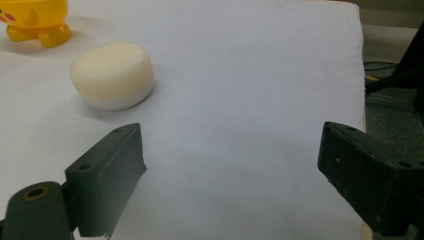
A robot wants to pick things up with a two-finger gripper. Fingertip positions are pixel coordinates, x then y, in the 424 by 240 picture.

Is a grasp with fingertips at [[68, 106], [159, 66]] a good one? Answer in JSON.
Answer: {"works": true}

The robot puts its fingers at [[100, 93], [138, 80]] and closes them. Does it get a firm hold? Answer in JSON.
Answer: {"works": false, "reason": "too_narrow"}

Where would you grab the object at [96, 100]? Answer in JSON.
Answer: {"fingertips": [[69, 103], [165, 72]]}

